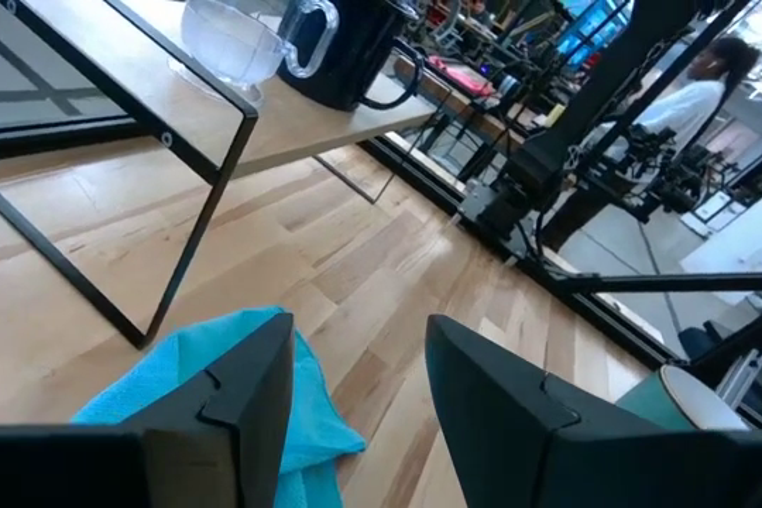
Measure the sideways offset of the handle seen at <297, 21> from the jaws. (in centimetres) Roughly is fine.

Left 3 centimetres.

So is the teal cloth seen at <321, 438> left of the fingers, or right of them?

Left.

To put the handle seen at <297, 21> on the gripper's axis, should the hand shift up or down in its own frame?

Up.

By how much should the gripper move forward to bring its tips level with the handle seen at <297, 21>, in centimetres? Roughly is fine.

Approximately 22 centimetres.

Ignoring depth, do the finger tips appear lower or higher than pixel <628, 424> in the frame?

Higher.

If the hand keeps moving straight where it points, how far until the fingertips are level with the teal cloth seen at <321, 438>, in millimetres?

Approximately 151 millimetres.

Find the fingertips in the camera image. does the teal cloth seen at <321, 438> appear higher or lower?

Lower.

